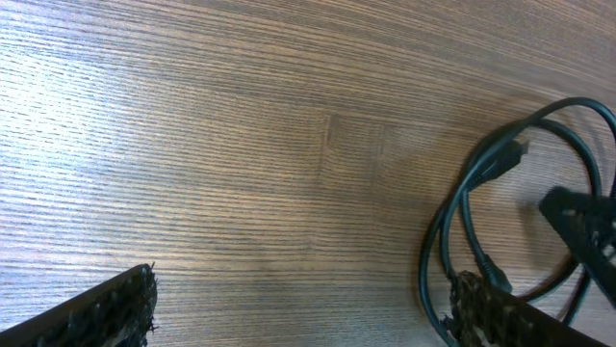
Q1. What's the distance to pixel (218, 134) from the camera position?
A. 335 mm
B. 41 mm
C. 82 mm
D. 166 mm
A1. D

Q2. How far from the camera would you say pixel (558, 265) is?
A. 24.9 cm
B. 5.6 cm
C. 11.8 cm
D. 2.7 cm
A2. A

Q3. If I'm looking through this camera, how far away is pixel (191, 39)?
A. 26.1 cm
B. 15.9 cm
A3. B

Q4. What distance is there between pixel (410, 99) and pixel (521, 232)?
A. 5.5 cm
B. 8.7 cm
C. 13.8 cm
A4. C

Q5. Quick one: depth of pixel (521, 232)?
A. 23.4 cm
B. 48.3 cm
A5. A

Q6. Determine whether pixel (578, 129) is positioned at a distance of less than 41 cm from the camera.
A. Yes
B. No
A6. A

